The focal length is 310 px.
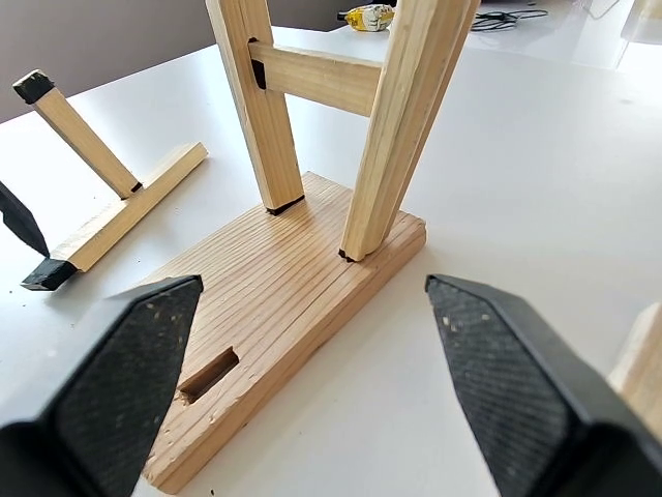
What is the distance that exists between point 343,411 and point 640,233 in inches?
9.95

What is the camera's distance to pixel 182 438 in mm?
156

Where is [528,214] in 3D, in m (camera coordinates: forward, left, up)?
(0.259, -0.167, 0.041)

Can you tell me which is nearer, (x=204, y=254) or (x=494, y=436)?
(x=494, y=436)

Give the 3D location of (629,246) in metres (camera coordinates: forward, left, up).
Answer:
(0.225, -0.219, 0.013)

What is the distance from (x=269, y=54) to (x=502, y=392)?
21.6 centimetres

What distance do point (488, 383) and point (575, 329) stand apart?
6.58 inches

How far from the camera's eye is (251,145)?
0.775ft

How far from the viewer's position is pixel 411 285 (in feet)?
0.749

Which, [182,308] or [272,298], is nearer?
[182,308]

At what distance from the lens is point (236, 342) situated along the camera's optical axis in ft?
0.619

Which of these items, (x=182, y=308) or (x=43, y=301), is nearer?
(x=182, y=308)

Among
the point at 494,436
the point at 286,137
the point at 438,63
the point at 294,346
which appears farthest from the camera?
the point at 286,137

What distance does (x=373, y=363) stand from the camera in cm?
19.2

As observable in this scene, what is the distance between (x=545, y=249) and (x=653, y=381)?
0.115m

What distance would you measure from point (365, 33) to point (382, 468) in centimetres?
78.9

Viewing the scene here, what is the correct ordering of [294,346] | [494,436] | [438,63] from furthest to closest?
[294,346], [438,63], [494,436]

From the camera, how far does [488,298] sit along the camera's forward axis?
72 millimetres

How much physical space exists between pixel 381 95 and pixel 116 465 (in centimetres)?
15.7

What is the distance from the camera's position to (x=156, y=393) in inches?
3.00

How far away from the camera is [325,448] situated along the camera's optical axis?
0.166 metres

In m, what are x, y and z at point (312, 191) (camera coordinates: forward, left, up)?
(0.282, 0.011, 0.067)

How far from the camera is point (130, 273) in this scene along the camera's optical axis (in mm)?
274
